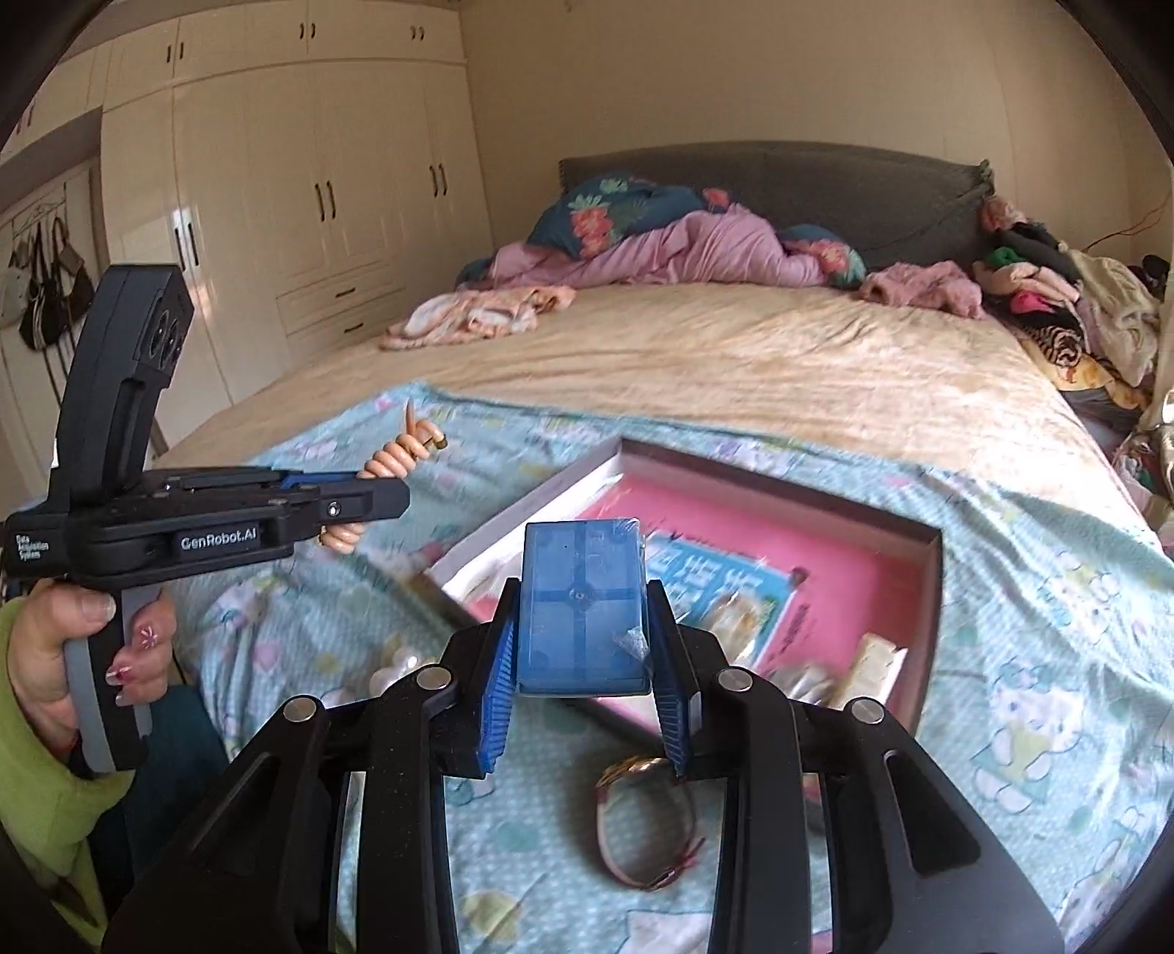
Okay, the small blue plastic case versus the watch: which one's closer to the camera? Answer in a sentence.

Of the small blue plastic case and the watch, the one in front from the camera's view is the small blue plastic case.

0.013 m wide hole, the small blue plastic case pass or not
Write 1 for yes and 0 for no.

0

